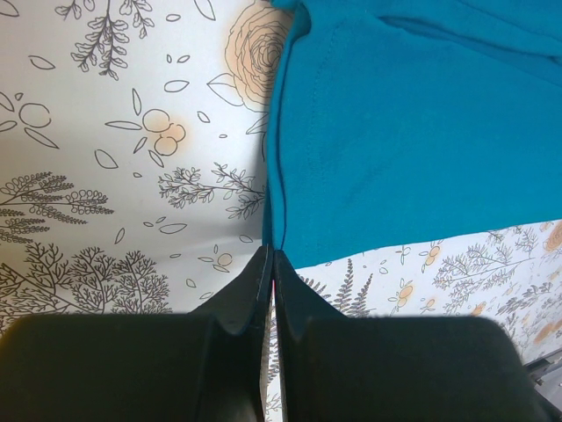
<question>How far apart are pixel (468, 105) and pixel (264, 70) in real space, point to point? Round it.</question>
<answer>approx. 13 cm</answer>
<question>How much further from the camera does pixel (546, 370) appear to be than pixel (468, 105)? Round it.</question>
<answer>approx. 37 cm</answer>
<question>Can you tell if pixel (37, 47) is more than 22 cm away from the camera?</question>
<answer>no</answer>
<question>Quick one: depth of pixel (560, 207)? Round it.</question>
<answer>approx. 29 cm</answer>
<question>Can you tell if pixel (264, 70) is more than 7.5 cm away from the camera?</question>
<answer>yes</answer>
<question>Is pixel (312, 235) out past 28 cm from the camera?</question>
<answer>no</answer>
